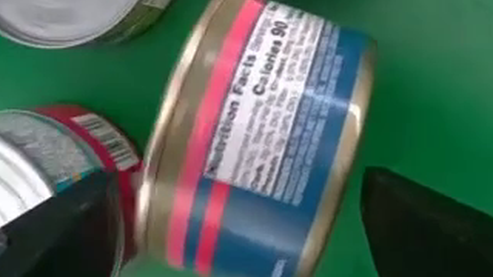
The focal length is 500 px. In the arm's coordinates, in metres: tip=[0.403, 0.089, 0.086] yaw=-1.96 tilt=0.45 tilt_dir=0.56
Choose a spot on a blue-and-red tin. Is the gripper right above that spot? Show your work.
Blue-and-red tin: at (254, 142)
Where the gripper would land: (250, 187)
Error right in the picture: about 0.003 m
Error up in the picture: about 0.011 m
Picture right, in the arm's axes = (cos(yaw), sin(yaw)) = (cos(-1.96), sin(-1.96)) = (-0.379, -0.925)
Picture up, in the arm's axes = (-sin(yaw), cos(yaw)) = (0.925, -0.379)
Move = error right * picture right + error up * picture up = 0.003 * (-0.379, -0.925) + 0.011 * (0.925, -0.379) = (0.009, -0.007) m
New position = tip + move = (0.403, 0.089) + (0.009, -0.007) = (0.412, 0.082) m
Distance to move = sqrt(0.009^2 + (-0.007)^2) = 0.011 m
Lined up (within 0.02 m)? 0.011 < 0.02, so yes
